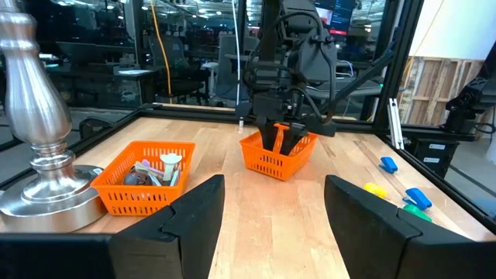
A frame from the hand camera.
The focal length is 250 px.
Reaching the small orange basket at pixel column 132, row 201 means the fingers travel 16.8 centimetres to the left, 13.2 centimetres down and 18.9 centimetres forward.
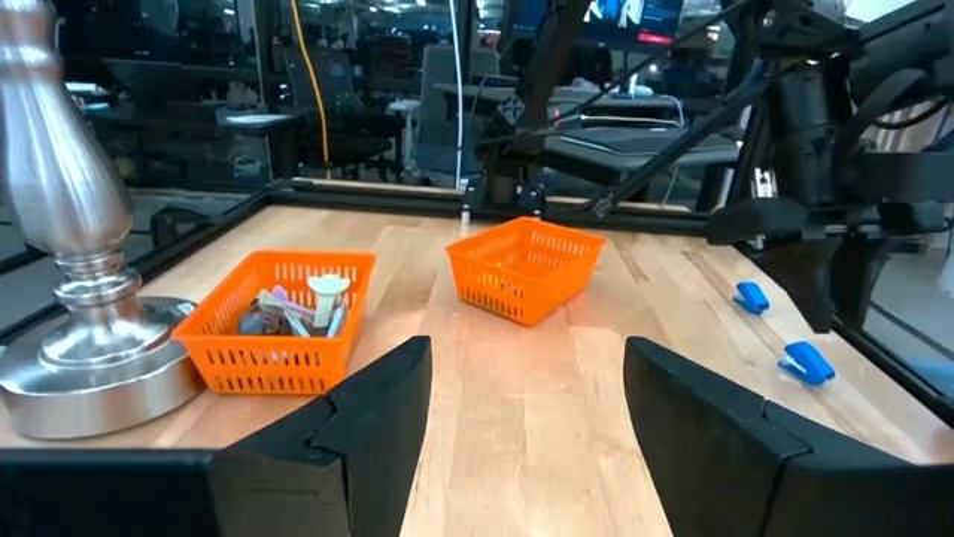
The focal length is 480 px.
Reaching the orange basket at pixel column 249, row 364 means the fingers travel 17.0 centimetres to the left, 11.6 centimetres down and 19.1 centimetres forward.
